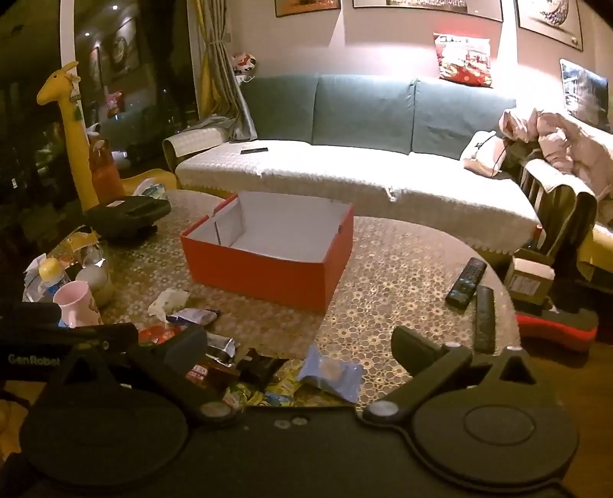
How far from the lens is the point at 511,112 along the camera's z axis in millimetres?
961

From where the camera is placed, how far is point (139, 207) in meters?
0.656

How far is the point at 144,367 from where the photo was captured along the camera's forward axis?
0.070m

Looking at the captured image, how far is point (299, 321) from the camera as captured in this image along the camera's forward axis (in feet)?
1.525

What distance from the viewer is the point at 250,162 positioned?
1440 millimetres

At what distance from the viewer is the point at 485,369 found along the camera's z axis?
0.233 ft

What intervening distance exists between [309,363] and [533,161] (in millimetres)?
1380

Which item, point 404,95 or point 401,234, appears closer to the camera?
point 401,234

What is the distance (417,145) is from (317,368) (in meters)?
1.519

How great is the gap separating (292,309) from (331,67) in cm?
180.4

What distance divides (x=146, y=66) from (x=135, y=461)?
137.08 inches

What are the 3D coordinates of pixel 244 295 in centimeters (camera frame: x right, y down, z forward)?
(-10.5, 6.5, 52.2)

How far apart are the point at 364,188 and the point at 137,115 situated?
2.808 m

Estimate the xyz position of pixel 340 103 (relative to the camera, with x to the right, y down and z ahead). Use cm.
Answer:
(24.7, -97.5, 156.4)

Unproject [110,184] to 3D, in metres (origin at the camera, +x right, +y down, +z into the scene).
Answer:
(-0.628, -0.250, 0.764)

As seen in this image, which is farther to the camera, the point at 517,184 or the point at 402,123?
the point at 402,123

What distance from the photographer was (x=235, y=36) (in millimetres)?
1720

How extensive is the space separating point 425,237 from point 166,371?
0.679 metres

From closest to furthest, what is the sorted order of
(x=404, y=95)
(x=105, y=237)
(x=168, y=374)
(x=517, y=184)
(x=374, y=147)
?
1. (x=168, y=374)
2. (x=105, y=237)
3. (x=517, y=184)
4. (x=404, y=95)
5. (x=374, y=147)

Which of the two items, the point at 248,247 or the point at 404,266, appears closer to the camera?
the point at 404,266

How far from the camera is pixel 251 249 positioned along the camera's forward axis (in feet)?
2.134

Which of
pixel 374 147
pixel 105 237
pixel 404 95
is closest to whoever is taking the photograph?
pixel 105 237

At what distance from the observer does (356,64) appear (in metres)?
1.528
